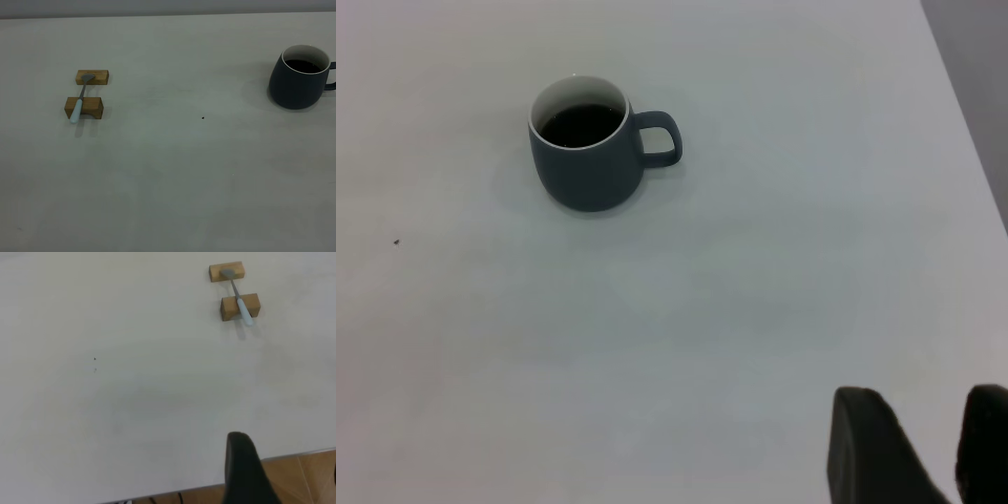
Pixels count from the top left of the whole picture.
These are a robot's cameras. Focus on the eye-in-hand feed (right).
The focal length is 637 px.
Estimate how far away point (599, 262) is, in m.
0.550
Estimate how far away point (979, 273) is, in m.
0.546
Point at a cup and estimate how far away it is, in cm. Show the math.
Pixel: (589, 173)
Opposite edges: (556, 82), (635, 189)
Span in pixels = √((635 - 556)² + (189 - 82)²) = 133 px
True span ≈ 11.5 cm
Distance = focal length · true span / span in pixels = 637 · 11.5 / 133 = 55.1 cm
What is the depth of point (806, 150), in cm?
61.5
